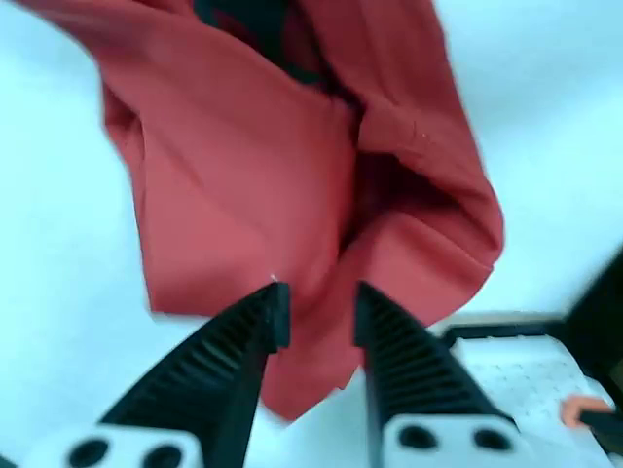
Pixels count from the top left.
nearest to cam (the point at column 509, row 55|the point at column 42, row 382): the point at column 509, row 55
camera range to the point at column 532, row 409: 9.0 in
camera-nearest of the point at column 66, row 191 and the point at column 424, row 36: the point at column 424, row 36
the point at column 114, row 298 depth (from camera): 9.3 in
